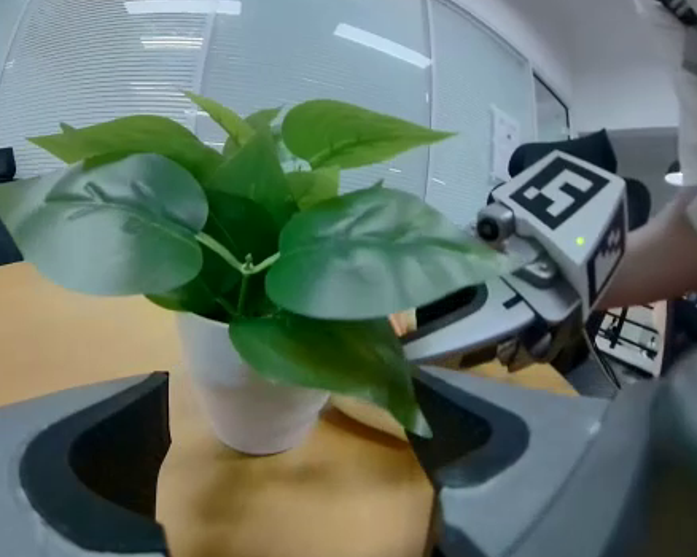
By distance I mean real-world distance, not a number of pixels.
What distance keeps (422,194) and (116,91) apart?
1.506m

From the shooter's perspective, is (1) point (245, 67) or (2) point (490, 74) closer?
(1) point (245, 67)

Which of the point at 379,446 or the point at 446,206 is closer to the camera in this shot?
the point at 379,446

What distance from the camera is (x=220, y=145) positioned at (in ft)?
2.503

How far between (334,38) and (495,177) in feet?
4.236

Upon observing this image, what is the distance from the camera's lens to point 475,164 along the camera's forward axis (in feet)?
4.501

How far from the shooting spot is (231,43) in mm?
652

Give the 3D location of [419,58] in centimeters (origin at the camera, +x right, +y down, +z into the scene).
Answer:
(45.5, -118.6, 103.4)

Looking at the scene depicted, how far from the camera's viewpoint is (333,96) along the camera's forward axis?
90.2 cm

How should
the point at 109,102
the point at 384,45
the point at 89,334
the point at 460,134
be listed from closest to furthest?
1. the point at 89,334
2. the point at 109,102
3. the point at 384,45
4. the point at 460,134

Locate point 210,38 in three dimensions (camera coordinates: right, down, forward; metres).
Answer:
(-0.515, -0.999, 0.606)

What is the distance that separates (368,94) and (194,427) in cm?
129.8

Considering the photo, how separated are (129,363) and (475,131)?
1.826 metres

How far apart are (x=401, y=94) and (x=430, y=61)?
36.1 centimetres

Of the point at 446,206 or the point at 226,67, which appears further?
the point at 446,206

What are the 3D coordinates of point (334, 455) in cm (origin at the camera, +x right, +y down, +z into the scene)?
(-0.5, 13.0, 15.7)

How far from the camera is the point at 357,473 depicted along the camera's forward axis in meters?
0.147

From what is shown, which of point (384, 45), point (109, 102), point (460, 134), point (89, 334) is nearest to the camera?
point (89, 334)

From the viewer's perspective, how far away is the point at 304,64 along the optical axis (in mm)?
809

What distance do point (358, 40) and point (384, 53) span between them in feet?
0.485

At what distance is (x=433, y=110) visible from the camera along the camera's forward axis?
1144mm

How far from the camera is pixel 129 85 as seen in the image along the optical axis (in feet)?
1.713

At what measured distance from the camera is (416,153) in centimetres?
115.6
